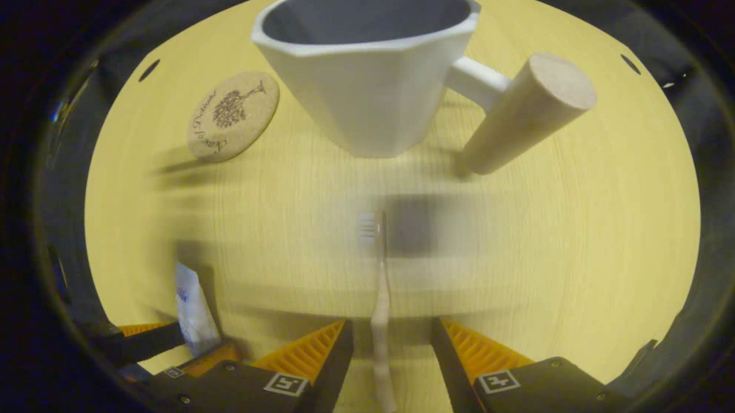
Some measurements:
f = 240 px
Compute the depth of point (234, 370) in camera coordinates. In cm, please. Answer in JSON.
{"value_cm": 6.4}
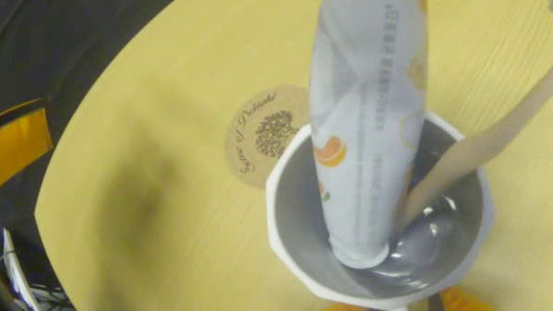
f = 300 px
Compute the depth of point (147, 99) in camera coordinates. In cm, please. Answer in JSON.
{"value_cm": 36.9}
